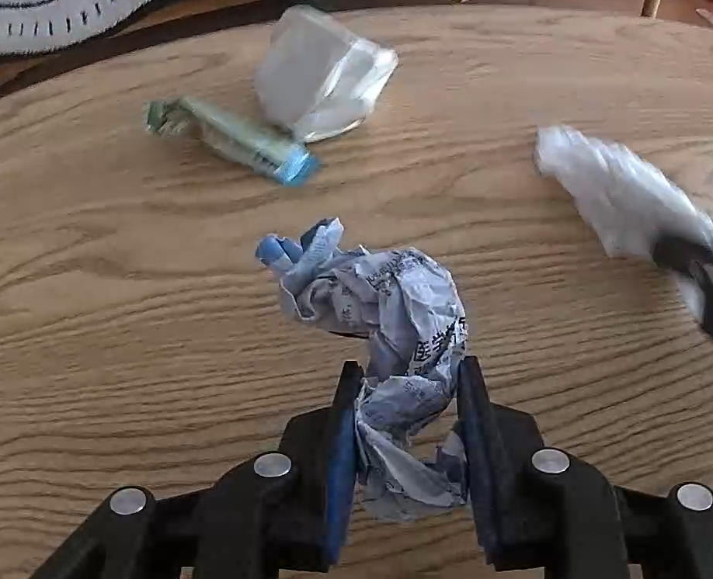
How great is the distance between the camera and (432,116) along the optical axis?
0.25 meters

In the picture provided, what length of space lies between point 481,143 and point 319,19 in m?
0.11

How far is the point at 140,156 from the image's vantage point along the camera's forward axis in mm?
250

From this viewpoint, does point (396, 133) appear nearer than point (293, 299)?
No

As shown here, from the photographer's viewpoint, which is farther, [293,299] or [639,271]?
[639,271]

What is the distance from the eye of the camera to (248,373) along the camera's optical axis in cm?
18.0

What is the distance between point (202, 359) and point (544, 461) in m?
0.14

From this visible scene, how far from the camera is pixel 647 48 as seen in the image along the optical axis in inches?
11.75

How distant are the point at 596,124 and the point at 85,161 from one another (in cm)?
31.1

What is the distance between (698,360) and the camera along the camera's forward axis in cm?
16.7

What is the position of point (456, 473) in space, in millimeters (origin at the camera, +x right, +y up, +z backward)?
(22, -42, -100)

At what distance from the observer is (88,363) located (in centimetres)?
18.4

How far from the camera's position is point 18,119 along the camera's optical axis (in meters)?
0.29

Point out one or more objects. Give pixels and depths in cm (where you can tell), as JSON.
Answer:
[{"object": "wooden table", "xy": [93, 296], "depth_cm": 20.2}, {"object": "green-and-blue wrapper", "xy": [241, 137], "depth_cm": 22.4}, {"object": "tissue", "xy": [606, 188], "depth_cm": 19.4}, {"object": "crumpled blue-and-white printed paper", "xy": [384, 312], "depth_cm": 11.5}, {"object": "clear plastic bag", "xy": [326, 71]}]

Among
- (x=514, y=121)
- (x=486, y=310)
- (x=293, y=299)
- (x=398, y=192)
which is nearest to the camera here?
(x=293, y=299)

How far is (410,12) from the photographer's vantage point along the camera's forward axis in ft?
1.05

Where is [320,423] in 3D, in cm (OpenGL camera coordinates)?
(-0.8, -2.7, -9.5)

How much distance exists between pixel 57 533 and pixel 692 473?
25.0 cm
